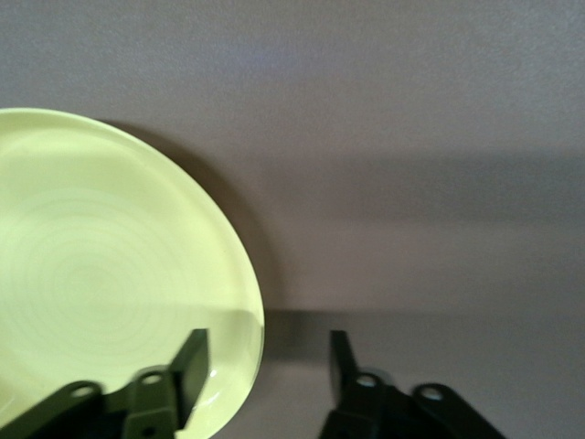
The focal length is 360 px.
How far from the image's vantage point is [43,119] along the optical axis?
15.1cm

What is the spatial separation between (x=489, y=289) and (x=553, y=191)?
5.1cm

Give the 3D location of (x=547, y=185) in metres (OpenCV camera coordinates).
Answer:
(0.108, -0.015, 0.150)

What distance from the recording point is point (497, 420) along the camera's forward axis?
7.29 inches

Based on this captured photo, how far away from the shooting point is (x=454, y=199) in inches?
6.08

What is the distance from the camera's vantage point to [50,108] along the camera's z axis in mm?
155

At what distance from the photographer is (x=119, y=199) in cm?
16.1

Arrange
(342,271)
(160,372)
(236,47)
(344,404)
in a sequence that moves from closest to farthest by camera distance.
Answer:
(344,404), (160,372), (236,47), (342,271)

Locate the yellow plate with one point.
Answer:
[101, 274]

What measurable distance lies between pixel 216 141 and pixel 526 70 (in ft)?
0.423

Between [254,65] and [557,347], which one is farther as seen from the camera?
[557,347]

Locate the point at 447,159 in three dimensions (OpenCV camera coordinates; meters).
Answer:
(0.065, -0.026, 0.150)

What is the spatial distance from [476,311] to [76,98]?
0.208 meters

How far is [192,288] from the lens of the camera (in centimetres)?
17.0

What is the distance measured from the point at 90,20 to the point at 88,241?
97 mm

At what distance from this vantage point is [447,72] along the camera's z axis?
141mm

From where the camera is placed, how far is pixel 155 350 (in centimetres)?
18.2

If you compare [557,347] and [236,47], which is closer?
[236,47]
